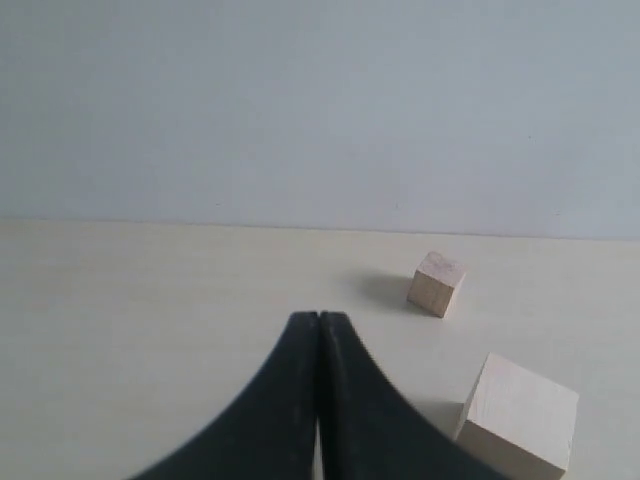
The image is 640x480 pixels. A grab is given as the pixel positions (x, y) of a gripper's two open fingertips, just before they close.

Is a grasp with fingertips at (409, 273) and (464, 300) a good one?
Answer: Yes

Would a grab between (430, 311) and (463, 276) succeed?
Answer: Yes

